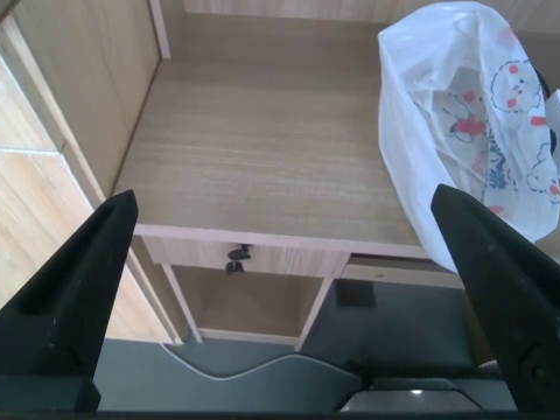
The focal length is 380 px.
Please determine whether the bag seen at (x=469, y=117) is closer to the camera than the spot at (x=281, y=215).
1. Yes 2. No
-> 2
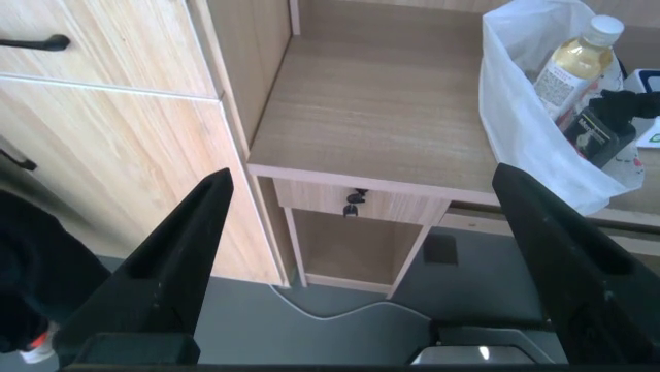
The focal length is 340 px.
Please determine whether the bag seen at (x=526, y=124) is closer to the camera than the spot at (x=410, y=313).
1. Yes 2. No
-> 1
